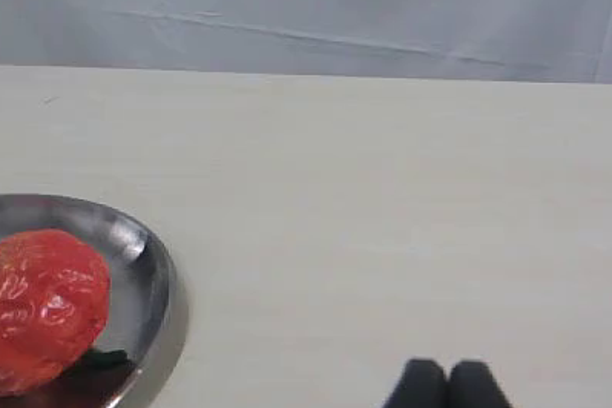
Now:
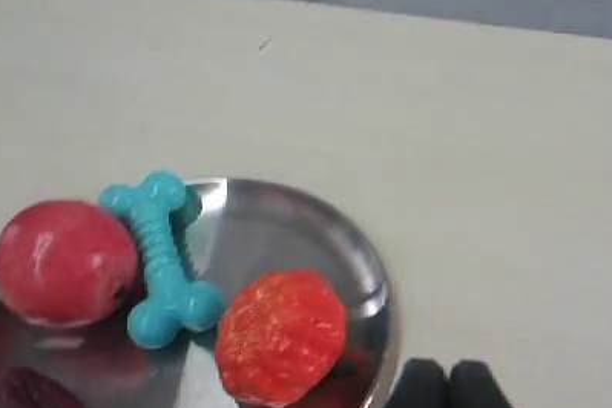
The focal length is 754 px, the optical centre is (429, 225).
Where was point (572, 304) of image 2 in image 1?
[395, 273]
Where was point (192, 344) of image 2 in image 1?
out of view
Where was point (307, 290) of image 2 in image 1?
[56, 238]
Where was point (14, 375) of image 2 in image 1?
out of view
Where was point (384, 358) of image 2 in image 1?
[165, 333]
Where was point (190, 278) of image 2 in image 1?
out of view
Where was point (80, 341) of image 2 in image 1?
out of view
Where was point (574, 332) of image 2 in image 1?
[397, 295]
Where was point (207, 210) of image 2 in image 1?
out of view
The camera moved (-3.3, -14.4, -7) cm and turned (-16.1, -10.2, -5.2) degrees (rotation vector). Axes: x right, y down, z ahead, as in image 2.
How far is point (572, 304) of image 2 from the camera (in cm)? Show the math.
Same point in image 1: (395, 273)
Lens distortion: small
With the camera's turn undone = (395, 273) rotated by (16.1, 10.2, 5.2) degrees = (537, 61)
Shift in y = 61 - 304 = -243 px
Pixels from centre = 61 - 225 = -164 px
Depth = (focal length × move down - pixels from centre × move ahead) / shift = (754 × (-14.4) - (-164) × (-7)) / (-243) = (-10857.6 - 1148) / (-243) = -12005.6 / (-243) = 49.4 cm
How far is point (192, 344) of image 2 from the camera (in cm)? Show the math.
Same point in image 1: out of view, so can't triangulate
Estimated depth ≈ 48.6 cm
